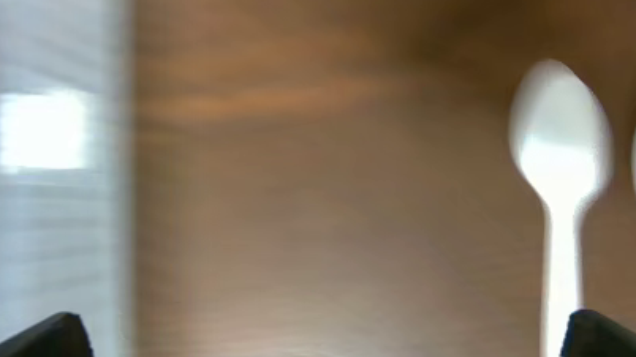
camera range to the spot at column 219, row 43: 265 millimetres
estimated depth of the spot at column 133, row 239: 270 millimetres
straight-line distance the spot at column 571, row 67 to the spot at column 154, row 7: 212 millimetres
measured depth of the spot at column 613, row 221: 224 millimetres
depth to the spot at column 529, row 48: 234 millimetres
